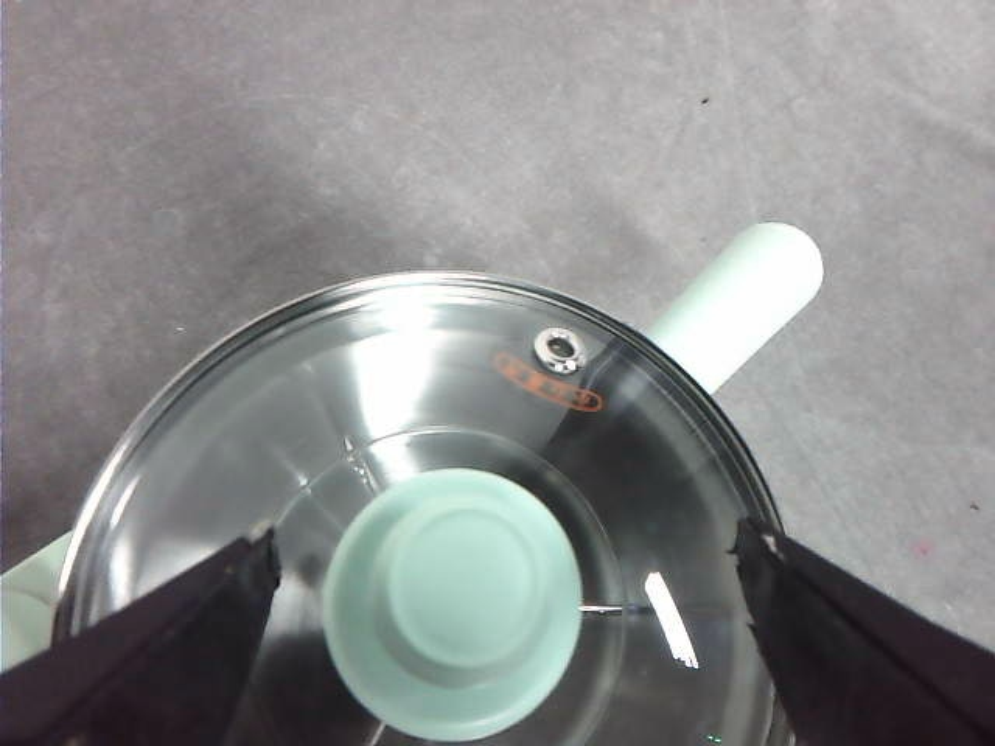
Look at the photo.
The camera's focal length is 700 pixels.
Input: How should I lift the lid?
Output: Grip the knob in the centre and lift straight up, keeping the glass level.
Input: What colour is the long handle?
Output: Pale mint green
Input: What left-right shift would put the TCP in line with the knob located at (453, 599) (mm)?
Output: 11 to the left
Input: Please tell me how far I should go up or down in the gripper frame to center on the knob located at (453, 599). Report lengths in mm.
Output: 9 down
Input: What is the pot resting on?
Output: A grey, cloth-like surface
